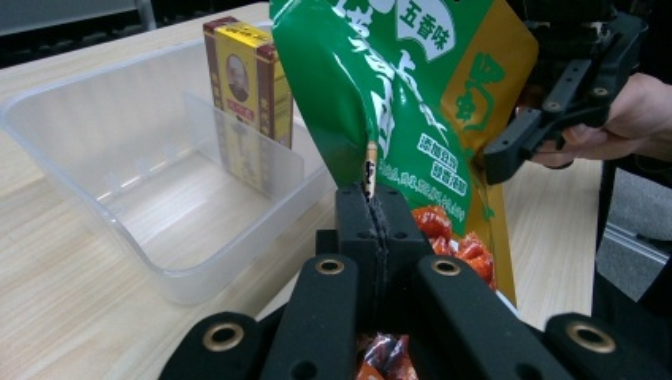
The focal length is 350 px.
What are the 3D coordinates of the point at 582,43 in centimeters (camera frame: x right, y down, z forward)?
(14.2, -8.5, 19.7)

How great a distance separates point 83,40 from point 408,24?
2.12 metres

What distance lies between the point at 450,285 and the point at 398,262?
1.5 cm

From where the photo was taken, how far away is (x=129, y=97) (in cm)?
25.0

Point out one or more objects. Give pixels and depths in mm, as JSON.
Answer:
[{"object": "yellow-and-red box", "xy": [244, 75], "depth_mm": 222}]

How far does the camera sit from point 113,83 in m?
0.24

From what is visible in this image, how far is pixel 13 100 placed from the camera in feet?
0.64

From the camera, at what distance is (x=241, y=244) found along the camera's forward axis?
8.08 inches

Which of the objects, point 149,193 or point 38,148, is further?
point 149,193

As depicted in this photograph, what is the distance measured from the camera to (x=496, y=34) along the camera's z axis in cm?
16.0

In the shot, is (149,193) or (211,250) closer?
(211,250)

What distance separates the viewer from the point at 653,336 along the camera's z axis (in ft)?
1.05

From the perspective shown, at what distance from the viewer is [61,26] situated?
1.60 meters

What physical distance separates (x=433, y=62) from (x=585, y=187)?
12.18 inches

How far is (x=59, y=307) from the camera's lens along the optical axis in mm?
205

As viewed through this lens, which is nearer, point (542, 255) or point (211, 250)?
point (211, 250)

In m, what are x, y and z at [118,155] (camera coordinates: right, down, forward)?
(-0.167, -0.026, 0.262)

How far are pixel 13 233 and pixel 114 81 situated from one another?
12.6 cm
